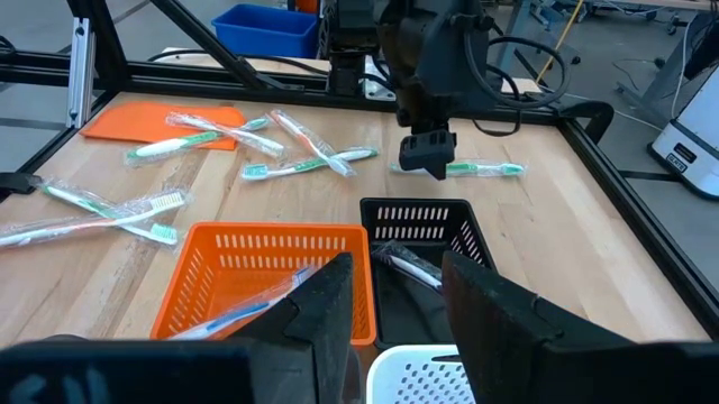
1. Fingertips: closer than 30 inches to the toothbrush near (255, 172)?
yes
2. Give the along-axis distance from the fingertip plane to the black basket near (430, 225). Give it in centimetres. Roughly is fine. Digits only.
25
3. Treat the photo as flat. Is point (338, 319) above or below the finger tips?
below
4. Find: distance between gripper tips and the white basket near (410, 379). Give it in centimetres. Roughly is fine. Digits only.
16
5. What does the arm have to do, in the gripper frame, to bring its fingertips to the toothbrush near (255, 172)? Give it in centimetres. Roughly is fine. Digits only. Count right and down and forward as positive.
-14, 7, 34
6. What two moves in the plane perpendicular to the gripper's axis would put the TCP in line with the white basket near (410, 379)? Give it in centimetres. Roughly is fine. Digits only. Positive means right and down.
2, 14
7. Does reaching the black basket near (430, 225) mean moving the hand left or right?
right
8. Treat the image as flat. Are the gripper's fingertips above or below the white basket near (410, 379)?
above
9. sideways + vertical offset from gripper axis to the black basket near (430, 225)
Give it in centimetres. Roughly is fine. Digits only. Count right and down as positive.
6, 10
